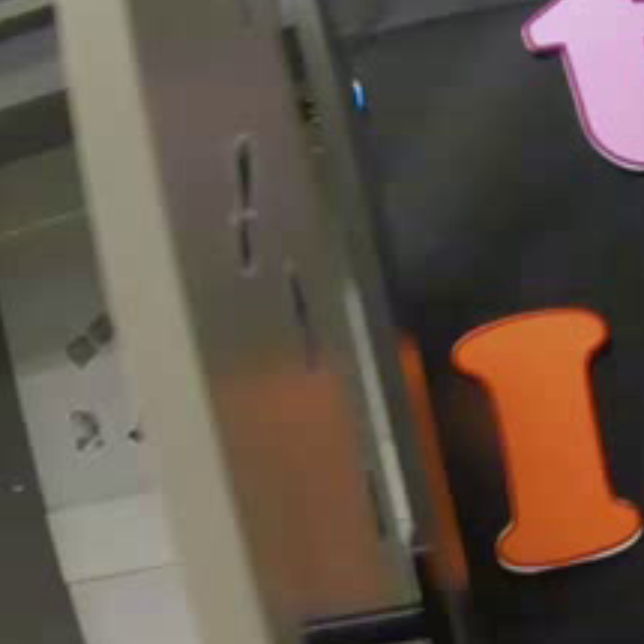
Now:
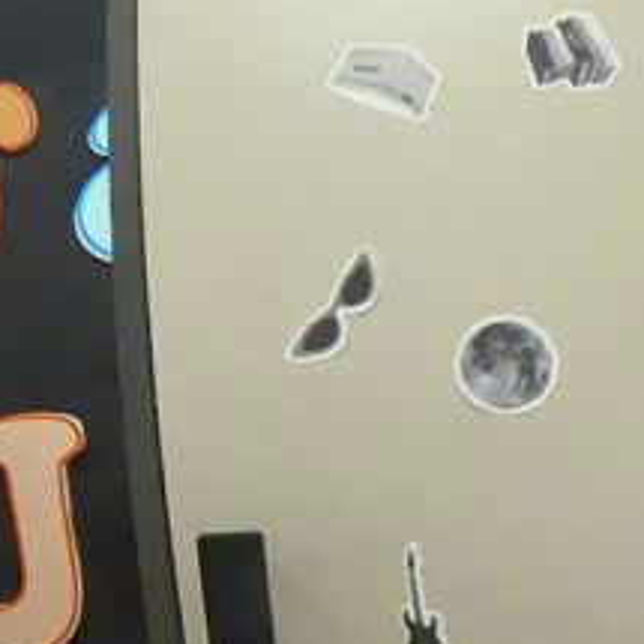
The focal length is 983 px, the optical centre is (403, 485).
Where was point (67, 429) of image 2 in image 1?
out of view
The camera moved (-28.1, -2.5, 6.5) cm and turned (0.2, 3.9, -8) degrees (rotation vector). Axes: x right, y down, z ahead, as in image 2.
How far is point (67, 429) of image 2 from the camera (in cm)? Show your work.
Same point in image 1: out of view, so can't triangulate
Depth ≈ 101.3 cm
